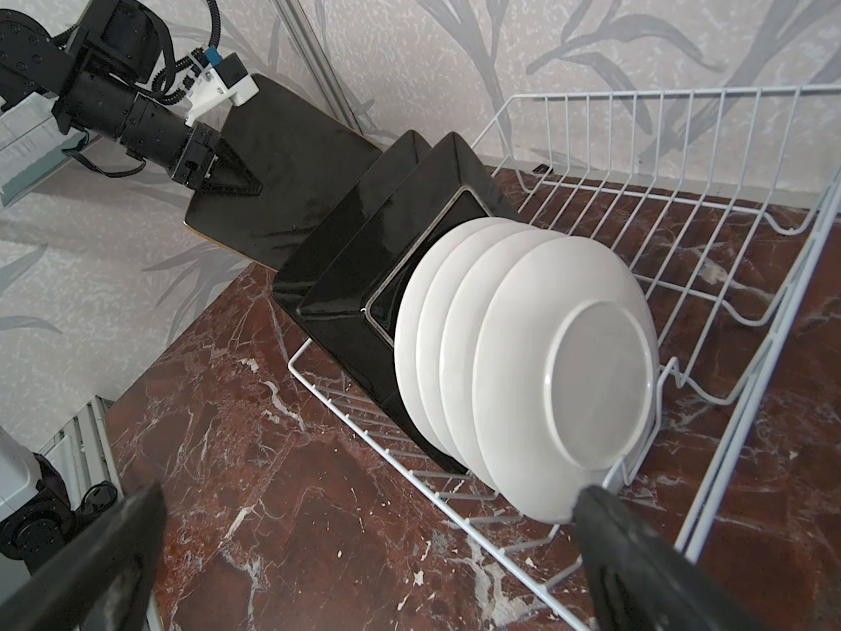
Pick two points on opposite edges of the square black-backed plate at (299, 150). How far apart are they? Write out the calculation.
True size ~ 20.5 cm
Edge pixels: (230, 248), (319, 111)
Size in pixels = sqrt((319 - 230)**2 + (248 - 111)**2) = 163 px
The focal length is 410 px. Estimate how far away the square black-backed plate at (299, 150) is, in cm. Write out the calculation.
Depth = focal length * true size / size in pixels = 410 * 20.5 / 163 = 51.6 cm
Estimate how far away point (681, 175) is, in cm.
50.2
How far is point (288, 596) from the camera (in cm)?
40.0
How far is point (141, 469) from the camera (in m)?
0.601
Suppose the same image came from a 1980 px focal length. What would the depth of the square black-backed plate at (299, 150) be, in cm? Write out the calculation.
Depth = focal length * true size / size in pixels = 1980 * 20.5 / 163 = 249.0 cm
